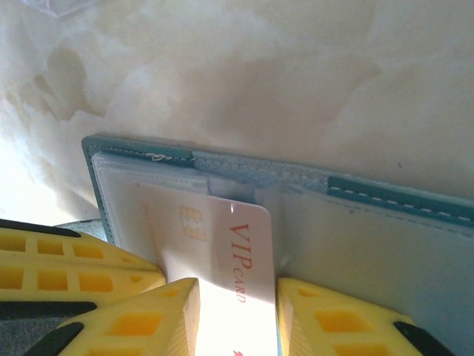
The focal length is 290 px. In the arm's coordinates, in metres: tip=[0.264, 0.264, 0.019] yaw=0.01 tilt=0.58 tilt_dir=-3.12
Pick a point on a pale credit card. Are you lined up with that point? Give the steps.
Pale credit card: at (211, 239)
Going straight down, the gripper lands at: (239, 291)
Error right in the picture: about -0.010 m
Error up in the picture: about 0.016 m
Picture right, in the arm's axes = (cos(yaw), sin(yaw)) = (cos(0.01), sin(0.01)) = (1.000, 0.010)
Picture up, in the arm's axes = (-sin(yaw), cos(yaw)) = (-0.010, 1.000)
Move = error right * picture right + error up * picture up = -0.010 * (1.000, 0.010) + 0.016 * (-0.010, 1.000) = (-0.010, 0.016) m
Target = tip + move = (0.264, 0.264) + (-0.010, 0.016) = (0.254, 0.280) m
Distance to move = sqrt((-0.010)^2 + 0.016^2) = 0.019 m
Lined up (within 0.02 m)? 0.019 < 0.02, so yes
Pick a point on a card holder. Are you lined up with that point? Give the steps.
Card holder: at (389, 245)
Going straight down, the gripper lands at: (239, 291)
Error right in the picture: about 0.037 m
Error up in the picture: about 0.029 m
Picture right, in the arm's axes = (cos(yaw), sin(yaw)) = (cos(0.01), sin(0.01)) = (1.000, 0.010)
Picture up, in the arm's axes = (-sin(yaw), cos(yaw)) = (-0.010, 1.000)
Move = error right * picture right + error up * picture up = 0.037 * (1.000, 0.010) + 0.029 * (-0.010, 1.000) = (0.037, 0.029) m
Target = tip + move = (0.264, 0.264) + (0.037, 0.029) = (0.301, 0.293) m
Distance to move = sqrt(0.037^2 + 0.029^2) = 0.047 m
Lined up (within 0.02 m)? 0.047 >= 0.02, so no
